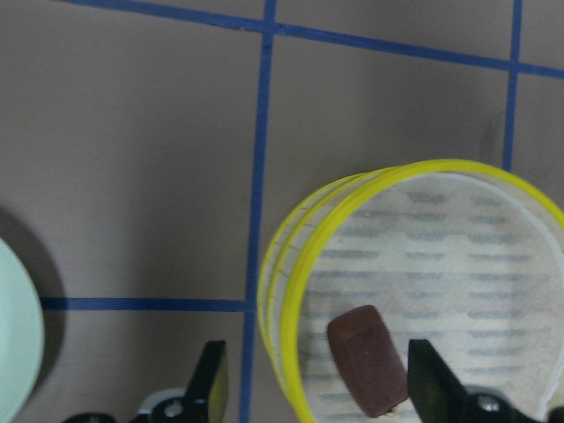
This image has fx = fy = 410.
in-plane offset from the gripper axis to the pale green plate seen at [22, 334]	0.234 m to the left; 0.065 m down
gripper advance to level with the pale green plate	0.178 m
